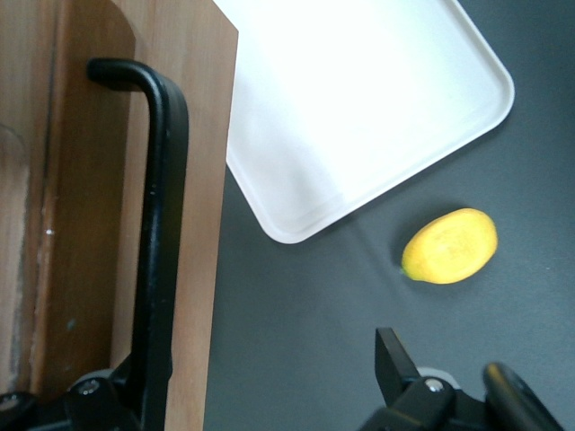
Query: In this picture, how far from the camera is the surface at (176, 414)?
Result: 0.169 m or so.
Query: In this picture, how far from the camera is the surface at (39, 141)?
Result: 0.101 m or so.
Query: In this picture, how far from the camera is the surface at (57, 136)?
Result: 0.103 m or so.
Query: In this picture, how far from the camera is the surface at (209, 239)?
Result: 0.192 m or so.
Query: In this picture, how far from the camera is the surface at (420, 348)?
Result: 0.337 m or so.
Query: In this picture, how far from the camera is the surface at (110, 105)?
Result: 0.121 m or so.
